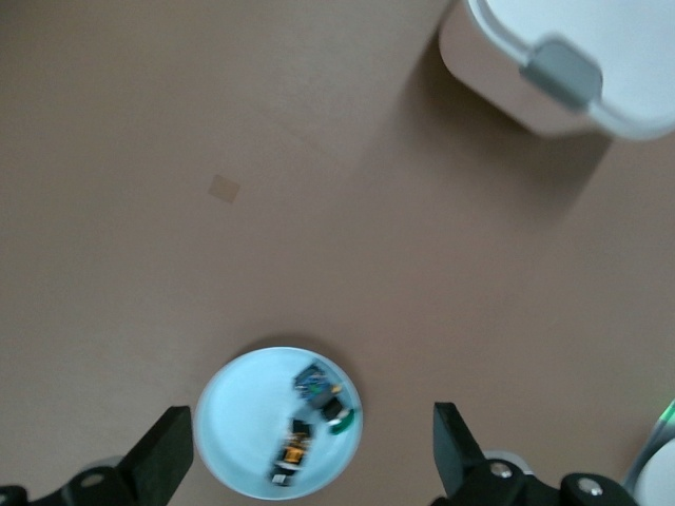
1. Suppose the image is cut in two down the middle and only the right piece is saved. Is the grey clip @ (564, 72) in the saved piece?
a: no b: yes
b
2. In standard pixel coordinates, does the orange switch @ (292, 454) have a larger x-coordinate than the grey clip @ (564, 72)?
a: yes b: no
b
